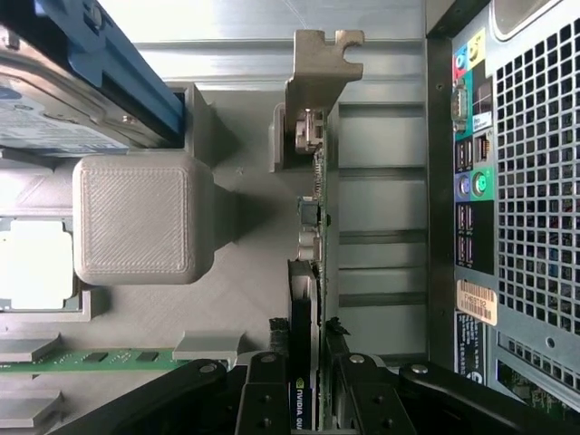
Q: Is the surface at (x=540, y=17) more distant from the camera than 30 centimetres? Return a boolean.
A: False
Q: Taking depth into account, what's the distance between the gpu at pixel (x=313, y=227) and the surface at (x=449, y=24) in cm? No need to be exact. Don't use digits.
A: Fourteen centimetres.
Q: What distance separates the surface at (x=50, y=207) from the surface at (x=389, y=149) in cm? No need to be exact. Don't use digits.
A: Twenty-one centimetres.
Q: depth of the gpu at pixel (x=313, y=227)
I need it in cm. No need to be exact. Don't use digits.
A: Fifteen centimetres.
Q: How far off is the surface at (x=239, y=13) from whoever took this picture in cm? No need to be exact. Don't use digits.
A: Twenty-two centimetres.
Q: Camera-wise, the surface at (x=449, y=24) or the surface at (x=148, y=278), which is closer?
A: The surface at (x=148, y=278).
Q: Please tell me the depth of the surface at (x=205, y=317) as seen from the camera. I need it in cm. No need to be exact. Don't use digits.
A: Twenty-two centimetres.
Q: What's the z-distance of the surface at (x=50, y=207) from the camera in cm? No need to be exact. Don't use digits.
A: Twenty-one centimetres.
